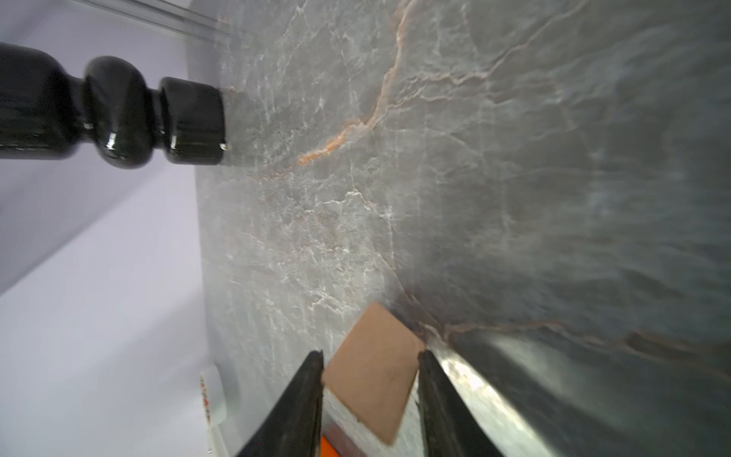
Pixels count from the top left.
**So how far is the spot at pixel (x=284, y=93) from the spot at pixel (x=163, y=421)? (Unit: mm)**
739 millimetres.

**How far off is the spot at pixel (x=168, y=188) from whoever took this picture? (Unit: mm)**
478 millimetres.

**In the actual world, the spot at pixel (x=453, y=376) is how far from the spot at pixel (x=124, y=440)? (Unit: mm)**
771 millimetres.

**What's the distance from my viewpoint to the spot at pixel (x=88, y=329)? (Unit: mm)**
460 millimetres.

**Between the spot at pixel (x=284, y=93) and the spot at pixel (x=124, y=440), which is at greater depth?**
The spot at pixel (x=124, y=440).

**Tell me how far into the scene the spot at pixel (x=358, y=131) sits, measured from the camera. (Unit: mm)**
127 millimetres.

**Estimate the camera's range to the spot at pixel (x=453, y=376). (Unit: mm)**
102 millimetres.

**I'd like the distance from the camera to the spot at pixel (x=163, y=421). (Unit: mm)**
564 millimetres.

